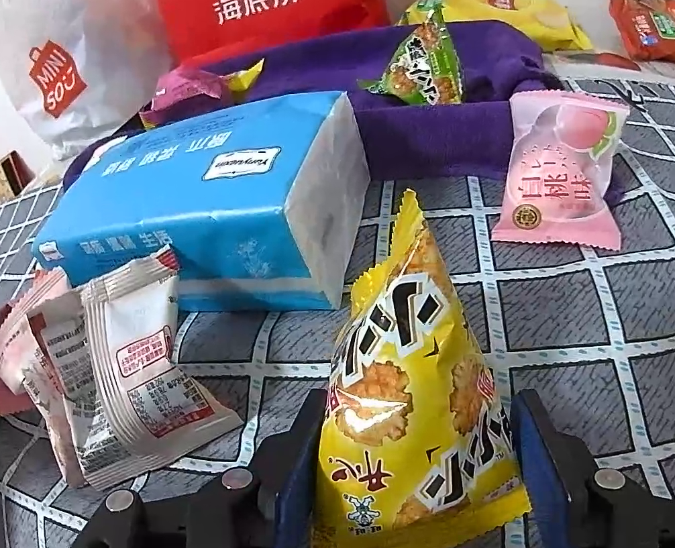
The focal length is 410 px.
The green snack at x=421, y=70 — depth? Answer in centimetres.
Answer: around 22.2 cm
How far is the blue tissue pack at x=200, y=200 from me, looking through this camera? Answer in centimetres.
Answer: around 13.2 cm
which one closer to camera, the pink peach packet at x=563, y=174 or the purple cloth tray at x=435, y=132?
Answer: the pink peach packet
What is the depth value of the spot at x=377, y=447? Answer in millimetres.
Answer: around 80 mm
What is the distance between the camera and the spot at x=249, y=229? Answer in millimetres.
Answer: around 126 mm
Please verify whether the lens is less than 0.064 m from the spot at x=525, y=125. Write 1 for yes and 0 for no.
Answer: 0
